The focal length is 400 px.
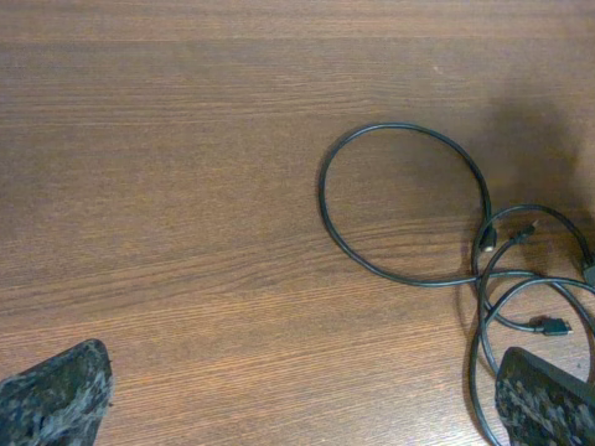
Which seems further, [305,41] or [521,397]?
[305,41]

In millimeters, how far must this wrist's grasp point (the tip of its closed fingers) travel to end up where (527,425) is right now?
49

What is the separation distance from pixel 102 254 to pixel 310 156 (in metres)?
0.209

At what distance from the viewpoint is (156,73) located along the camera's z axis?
0.414 metres

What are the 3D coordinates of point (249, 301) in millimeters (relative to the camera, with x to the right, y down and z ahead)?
(-40, 66, 342)

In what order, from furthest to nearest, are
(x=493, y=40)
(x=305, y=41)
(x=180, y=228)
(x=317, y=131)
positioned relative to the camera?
1. (x=493, y=40)
2. (x=305, y=41)
3. (x=317, y=131)
4. (x=180, y=228)

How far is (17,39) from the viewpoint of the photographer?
0.405 meters

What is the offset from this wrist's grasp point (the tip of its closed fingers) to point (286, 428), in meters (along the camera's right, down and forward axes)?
(-0.011, 0.125, 0.215)

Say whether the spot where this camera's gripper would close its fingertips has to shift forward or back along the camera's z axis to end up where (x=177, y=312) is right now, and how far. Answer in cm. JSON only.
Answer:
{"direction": "forward", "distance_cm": 23.5}

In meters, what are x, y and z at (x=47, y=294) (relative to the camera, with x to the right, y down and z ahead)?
(-0.196, 0.056, 0.321)

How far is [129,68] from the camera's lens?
41.1cm

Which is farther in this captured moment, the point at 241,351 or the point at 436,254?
the point at 436,254

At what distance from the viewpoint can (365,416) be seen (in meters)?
0.321

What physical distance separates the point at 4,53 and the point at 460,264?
19.15 inches

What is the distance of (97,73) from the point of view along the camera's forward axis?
0.404 meters

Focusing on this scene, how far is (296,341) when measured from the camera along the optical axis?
13.22 inches

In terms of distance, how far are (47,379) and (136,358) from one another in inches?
10.36

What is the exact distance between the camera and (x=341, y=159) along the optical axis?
409 millimetres

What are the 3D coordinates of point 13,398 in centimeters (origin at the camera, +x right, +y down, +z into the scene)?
(-4.7, 2.9, 6.7)

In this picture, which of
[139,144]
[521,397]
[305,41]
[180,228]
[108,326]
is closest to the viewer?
[521,397]

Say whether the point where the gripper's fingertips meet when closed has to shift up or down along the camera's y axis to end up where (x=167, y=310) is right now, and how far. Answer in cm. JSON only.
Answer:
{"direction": "down", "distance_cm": 3.7}

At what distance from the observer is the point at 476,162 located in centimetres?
43.4

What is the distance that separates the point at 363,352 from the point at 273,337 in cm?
7.8

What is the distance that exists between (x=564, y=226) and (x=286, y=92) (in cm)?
33.2

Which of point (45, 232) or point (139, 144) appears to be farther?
point (139, 144)

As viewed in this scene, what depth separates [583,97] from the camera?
1.642 feet

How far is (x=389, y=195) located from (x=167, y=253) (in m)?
0.217
